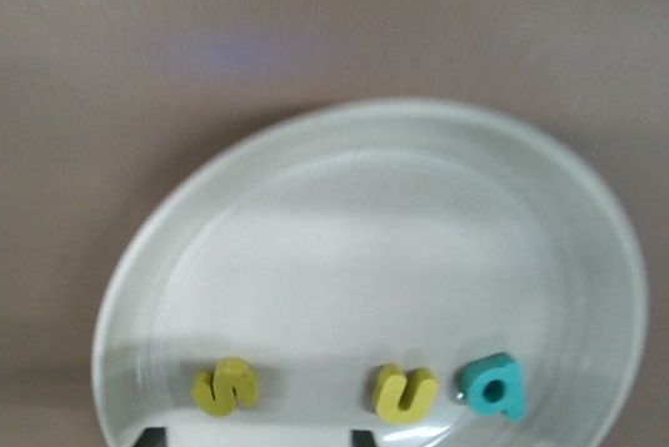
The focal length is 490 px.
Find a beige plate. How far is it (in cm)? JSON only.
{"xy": [264, 177], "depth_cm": 15.5}
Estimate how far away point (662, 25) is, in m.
0.158
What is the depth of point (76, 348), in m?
0.187
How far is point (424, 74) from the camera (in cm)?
15.8
